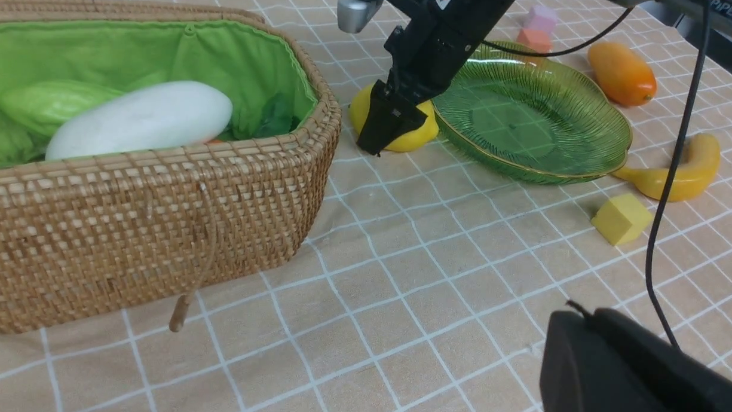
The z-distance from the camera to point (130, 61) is 42 cm.
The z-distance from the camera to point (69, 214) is 30 cm.
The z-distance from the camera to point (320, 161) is 38 cm.
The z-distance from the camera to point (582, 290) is 50 cm.
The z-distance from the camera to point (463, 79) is 70 cm.
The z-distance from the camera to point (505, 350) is 44 cm.
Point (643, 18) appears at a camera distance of 104 cm.
